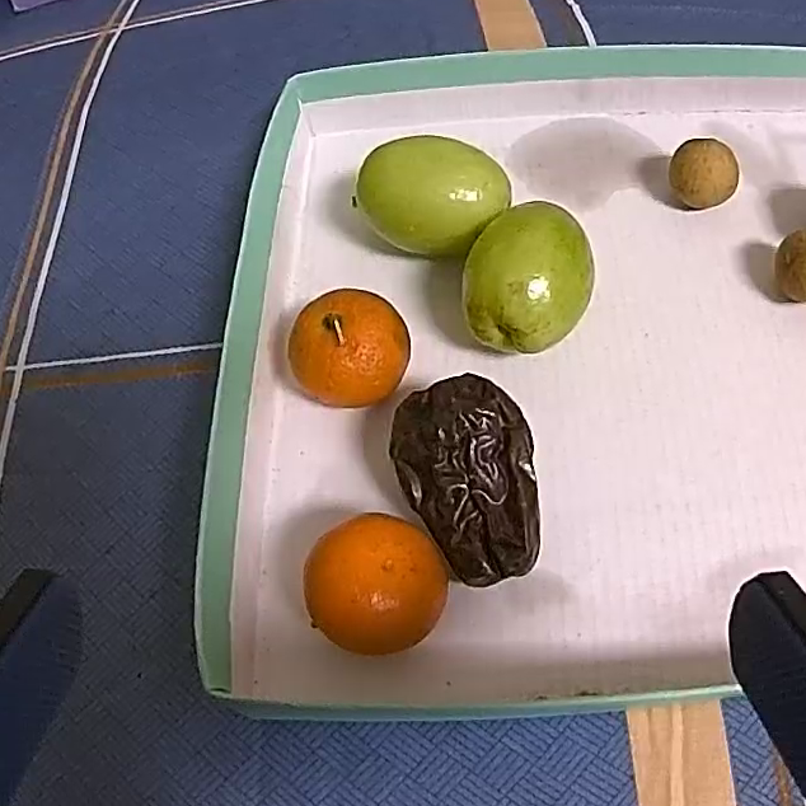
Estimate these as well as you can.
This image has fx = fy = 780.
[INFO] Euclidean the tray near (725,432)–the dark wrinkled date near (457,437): 0.085 m.
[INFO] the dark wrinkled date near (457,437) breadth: 0.033 m.
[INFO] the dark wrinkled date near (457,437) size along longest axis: 0.053 m.
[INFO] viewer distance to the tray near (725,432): 0.217 m.
